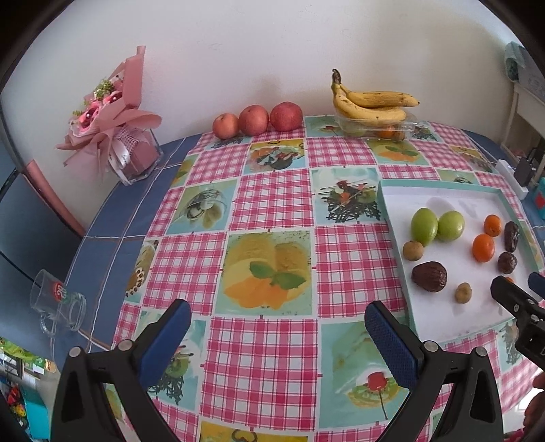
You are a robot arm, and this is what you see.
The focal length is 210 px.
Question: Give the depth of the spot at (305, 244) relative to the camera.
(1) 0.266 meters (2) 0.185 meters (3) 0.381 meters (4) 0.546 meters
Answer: (1) 0.266 meters

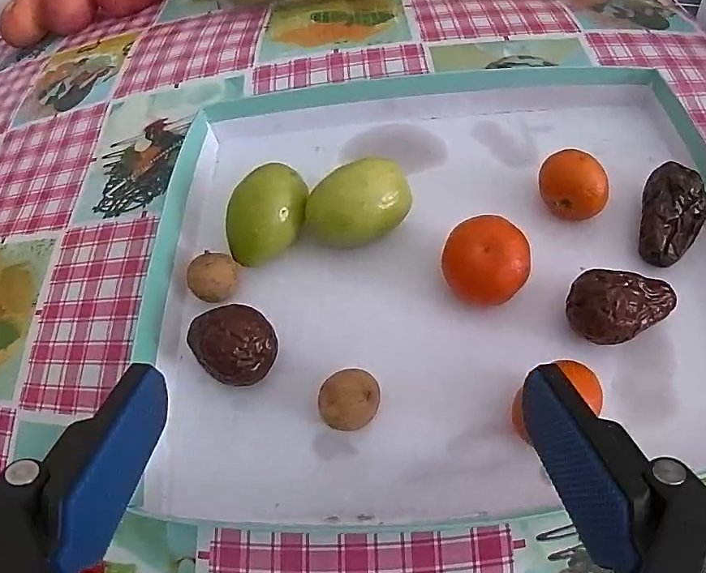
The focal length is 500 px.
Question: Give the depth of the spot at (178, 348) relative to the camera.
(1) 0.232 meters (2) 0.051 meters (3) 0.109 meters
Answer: (1) 0.232 meters

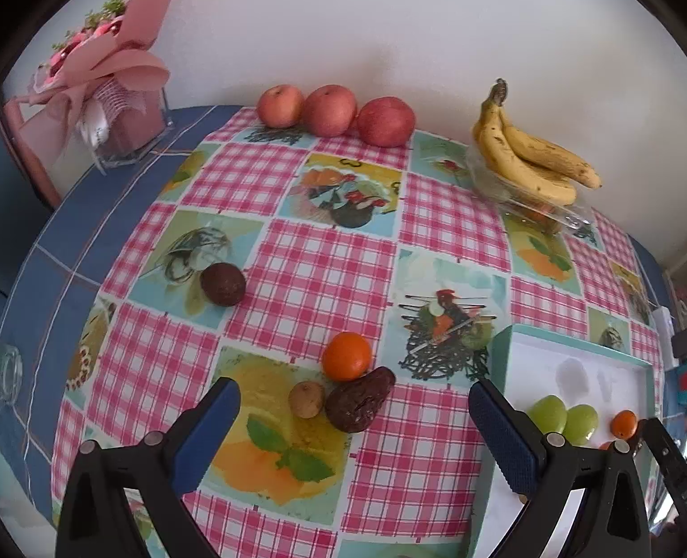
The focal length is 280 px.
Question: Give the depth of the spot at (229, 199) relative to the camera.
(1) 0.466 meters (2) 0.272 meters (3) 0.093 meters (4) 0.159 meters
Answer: (2) 0.272 meters

